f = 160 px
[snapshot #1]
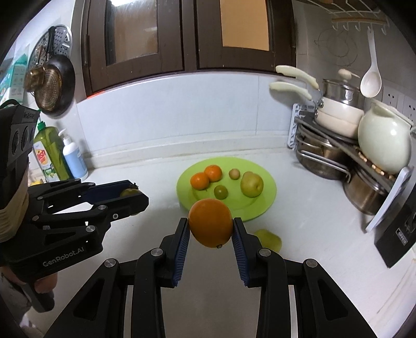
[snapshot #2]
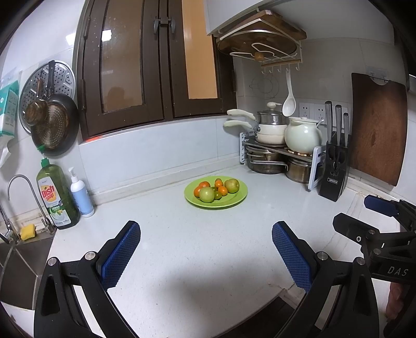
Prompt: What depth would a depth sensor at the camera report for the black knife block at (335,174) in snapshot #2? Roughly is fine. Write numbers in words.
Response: sixteen inches

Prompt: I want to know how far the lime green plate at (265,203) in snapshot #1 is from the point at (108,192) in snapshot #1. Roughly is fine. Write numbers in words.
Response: ten inches

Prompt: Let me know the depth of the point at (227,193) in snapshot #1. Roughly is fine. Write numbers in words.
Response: thirteen inches

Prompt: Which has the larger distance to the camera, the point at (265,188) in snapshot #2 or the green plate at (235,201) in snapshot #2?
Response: the point at (265,188) in snapshot #2

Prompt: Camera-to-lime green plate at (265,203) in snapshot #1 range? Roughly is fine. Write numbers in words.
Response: twelve inches

